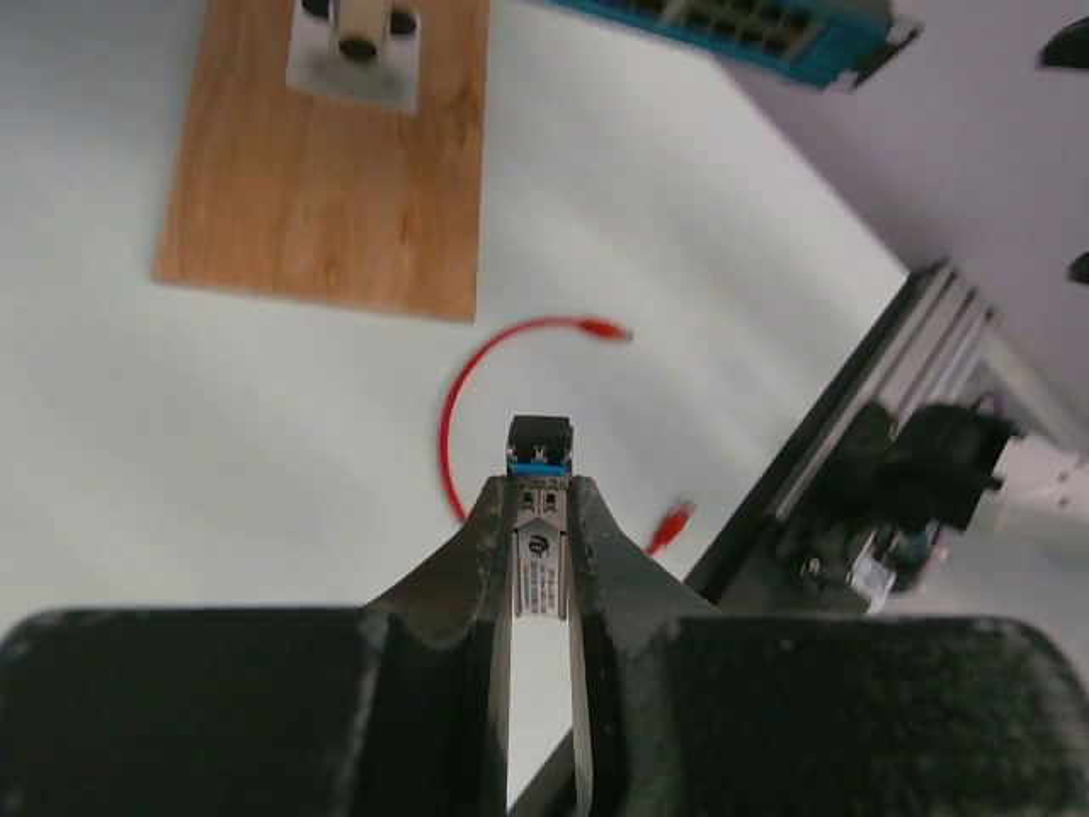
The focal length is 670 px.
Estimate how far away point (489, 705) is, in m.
0.08
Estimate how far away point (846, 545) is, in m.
0.58
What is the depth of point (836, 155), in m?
0.72
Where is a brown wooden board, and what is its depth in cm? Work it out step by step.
Position in the image: (308, 196)
Edge pixels: (181, 146), (480, 160)
Size in the image = √((480 − 181)² + (160 − 146)²) = 299 px
Physical size ≈ 22.2 cm
Depth = focal length × physical size ÷ size in the image = 670 × 22.2 ÷ 299 = 49.7 cm
